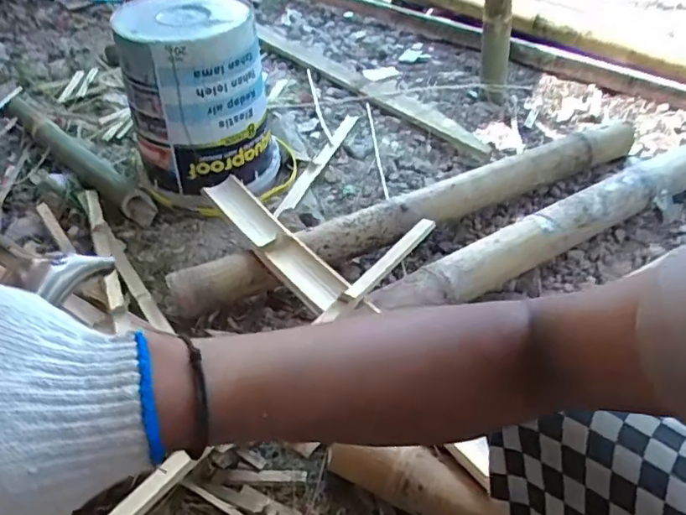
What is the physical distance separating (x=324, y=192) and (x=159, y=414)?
3.318 ft

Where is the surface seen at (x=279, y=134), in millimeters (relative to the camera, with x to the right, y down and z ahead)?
(-144, -279, 1308)

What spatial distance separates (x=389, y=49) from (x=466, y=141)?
0.472 metres

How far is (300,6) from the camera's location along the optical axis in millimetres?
1772

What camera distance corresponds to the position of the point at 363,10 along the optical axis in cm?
173.8

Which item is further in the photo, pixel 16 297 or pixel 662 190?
pixel 662 190

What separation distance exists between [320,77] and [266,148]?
40.6cm

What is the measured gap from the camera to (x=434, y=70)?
5.063 ft

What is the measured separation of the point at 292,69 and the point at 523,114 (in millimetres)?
603

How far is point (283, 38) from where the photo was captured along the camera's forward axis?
1.705 m

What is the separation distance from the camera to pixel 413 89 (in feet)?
4.719

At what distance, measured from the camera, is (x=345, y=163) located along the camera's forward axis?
129.3cm

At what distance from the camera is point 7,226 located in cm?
118.1

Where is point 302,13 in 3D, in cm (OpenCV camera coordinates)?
(-12.4, -74.5, 176.0)

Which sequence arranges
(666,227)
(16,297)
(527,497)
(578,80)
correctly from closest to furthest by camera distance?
(16,297)
(527,497)
(666,227)
(578,80)

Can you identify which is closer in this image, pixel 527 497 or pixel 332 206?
pixel 527 497

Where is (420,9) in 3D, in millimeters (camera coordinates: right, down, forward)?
(225, -720, 1672)

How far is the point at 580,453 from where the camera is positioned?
0.445 meters

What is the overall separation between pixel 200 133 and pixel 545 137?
790mm

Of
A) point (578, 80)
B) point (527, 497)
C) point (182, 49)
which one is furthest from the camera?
point (578, 80)

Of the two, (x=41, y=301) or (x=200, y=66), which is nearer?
(x=41, y=301)

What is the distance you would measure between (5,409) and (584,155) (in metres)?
1.198

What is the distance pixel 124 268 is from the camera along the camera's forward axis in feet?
3.308
